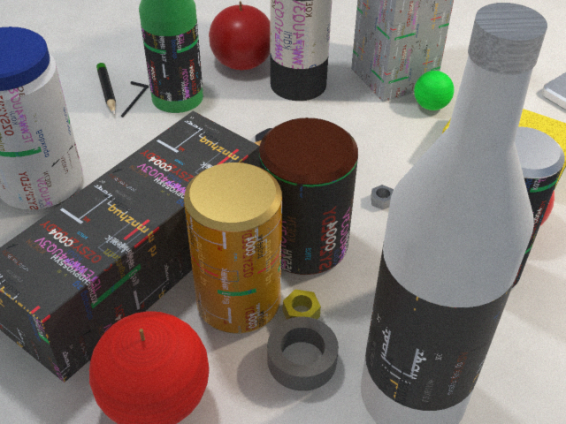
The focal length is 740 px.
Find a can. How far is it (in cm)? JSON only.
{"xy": [235, 246], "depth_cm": 48.5}
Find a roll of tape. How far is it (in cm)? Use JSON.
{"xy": [298, 372], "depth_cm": 51.6}
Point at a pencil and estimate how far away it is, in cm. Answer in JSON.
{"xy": [106, 86], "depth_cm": 76.2}
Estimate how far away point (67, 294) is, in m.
0.49
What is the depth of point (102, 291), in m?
0.52
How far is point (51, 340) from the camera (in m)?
0.49
